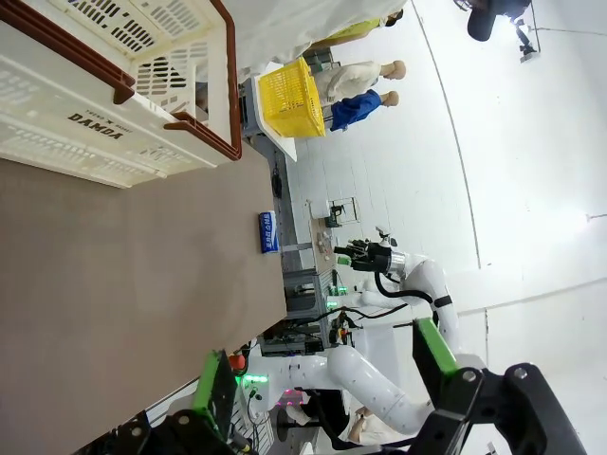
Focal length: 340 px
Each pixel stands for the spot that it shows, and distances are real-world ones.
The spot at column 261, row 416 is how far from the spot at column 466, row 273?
It's about 393 centimetres.
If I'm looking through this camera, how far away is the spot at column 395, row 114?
Roughly 461 centimetres from the viewpoint.
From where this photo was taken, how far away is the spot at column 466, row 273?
Estimated at 433 centimetres.
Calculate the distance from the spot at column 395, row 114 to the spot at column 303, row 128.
That's roughly 353 centimetres.
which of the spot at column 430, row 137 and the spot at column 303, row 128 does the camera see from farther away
It's the spot at column 430, row 137.
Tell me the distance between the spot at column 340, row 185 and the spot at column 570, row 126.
About 370 centimetres apart.
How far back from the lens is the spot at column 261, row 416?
Looks like 115 centimetres.
